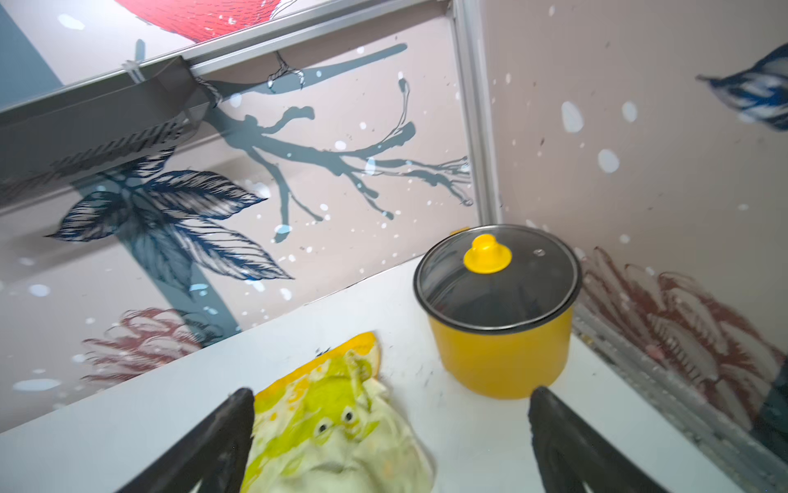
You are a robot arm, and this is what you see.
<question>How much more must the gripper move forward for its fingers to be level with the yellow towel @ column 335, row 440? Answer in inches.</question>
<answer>~5.1 in</answer>
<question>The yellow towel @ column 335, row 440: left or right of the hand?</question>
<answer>Left</answer>
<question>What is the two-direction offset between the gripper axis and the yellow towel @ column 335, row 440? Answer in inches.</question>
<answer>2.7 in left / 9.7 in down</answer>
